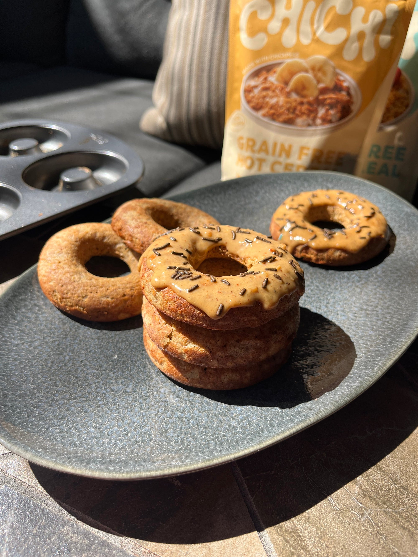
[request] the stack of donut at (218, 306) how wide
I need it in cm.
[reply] 8.4 cm.
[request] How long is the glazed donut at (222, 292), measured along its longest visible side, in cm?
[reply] 7.9 cm.
